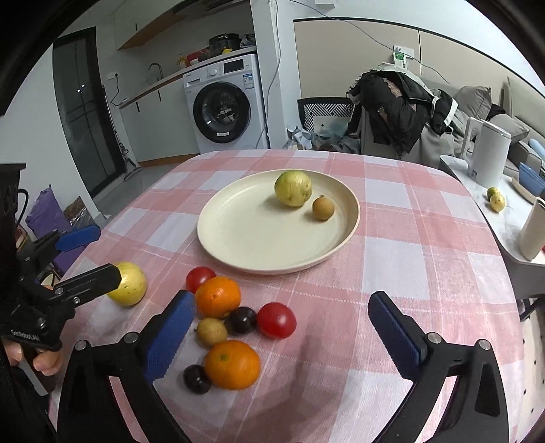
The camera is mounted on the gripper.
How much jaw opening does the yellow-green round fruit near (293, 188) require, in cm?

4.3 centimeters.

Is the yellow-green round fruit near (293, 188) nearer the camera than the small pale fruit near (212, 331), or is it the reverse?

The small pale fruit.

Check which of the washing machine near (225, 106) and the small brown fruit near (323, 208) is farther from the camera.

The washing machine.

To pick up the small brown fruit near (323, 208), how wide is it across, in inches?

1.0 inches.

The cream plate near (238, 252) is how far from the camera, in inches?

7.8 inches.

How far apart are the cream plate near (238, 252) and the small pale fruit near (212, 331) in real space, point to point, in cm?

8.7 centimeters.

